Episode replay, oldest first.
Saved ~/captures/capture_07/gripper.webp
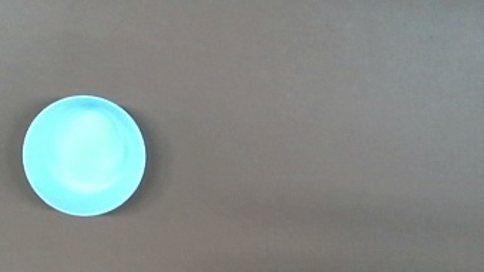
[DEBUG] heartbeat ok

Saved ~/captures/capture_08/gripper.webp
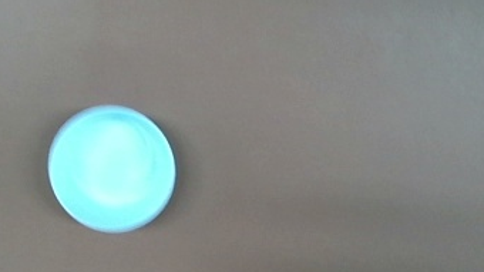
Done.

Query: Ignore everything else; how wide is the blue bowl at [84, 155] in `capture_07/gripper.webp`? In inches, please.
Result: 4.8
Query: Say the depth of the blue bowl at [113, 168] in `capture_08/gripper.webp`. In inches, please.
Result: 22.0
